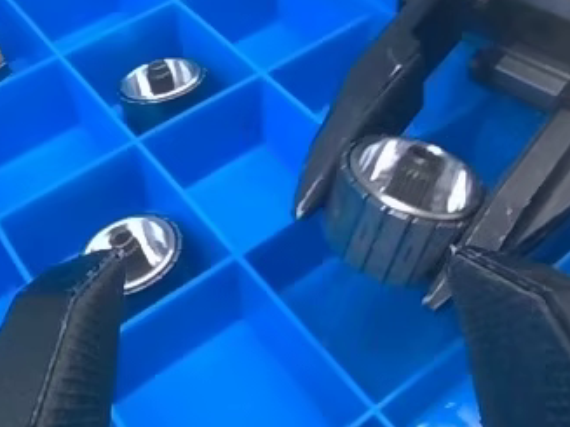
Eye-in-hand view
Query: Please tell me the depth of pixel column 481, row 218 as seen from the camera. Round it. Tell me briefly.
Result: Roughly 0.16 m.
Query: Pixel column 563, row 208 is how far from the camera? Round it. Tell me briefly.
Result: Maybe 0.16 m.
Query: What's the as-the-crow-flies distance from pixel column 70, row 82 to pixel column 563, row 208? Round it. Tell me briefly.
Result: approx 0.17 m
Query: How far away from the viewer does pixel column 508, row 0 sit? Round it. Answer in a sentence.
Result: I'd say 0.18 m.
